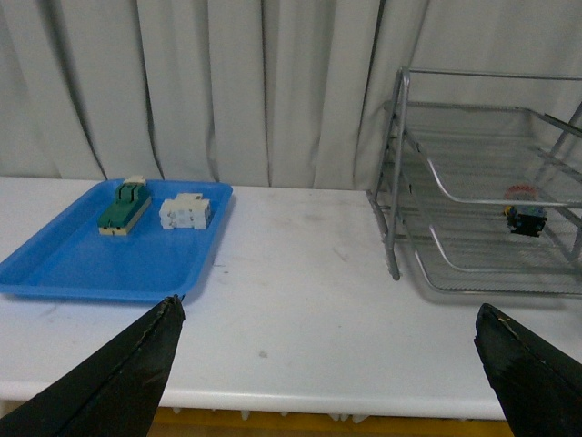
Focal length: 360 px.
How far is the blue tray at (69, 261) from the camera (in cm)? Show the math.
Actual size ≈ 27.3 cm
Edges: (32, 236), (215, 243)
Apparent size = √((215 - 32)² + (243 - 236)²) = 183 px
Depth = focal length × actual size / apparent size = 360 × 27.3 / 183 = 53.7 cm
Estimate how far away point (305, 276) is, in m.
0.520
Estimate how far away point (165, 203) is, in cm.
61.8
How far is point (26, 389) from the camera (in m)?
0.359
